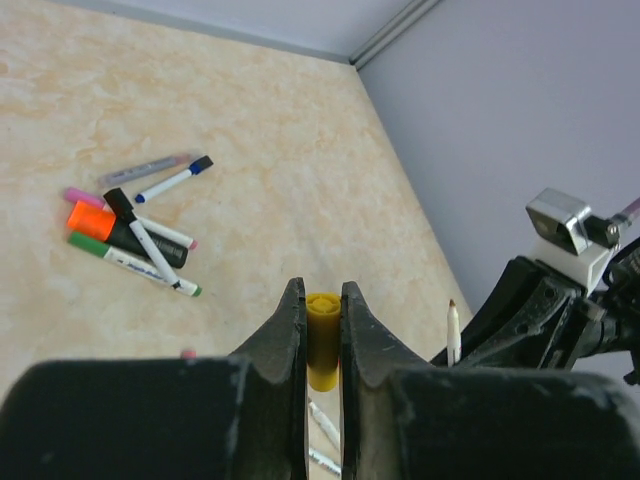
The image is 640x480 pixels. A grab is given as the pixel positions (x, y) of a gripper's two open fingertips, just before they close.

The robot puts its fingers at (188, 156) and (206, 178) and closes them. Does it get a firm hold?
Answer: Yes

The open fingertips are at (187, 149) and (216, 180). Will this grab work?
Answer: Yes

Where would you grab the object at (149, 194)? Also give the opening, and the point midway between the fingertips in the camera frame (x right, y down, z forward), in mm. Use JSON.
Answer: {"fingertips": [[179, 147], [202, 196]], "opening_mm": 62, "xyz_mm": [-150, -77, 436]}

